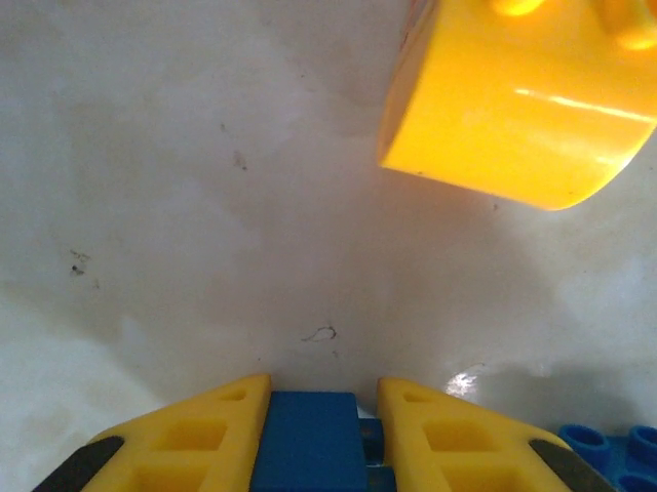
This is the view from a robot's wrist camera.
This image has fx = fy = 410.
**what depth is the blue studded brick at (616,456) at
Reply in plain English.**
Approximately 8.8 cm.

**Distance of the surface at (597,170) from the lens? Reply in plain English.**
The depth is 5.6 cm.

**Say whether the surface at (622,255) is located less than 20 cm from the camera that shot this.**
yep

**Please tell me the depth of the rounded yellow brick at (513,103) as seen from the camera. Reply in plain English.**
Estimated at 5.1 cm.

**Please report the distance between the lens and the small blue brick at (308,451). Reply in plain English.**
Depth: 7.3 cm.

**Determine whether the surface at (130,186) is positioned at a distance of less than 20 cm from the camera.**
yep

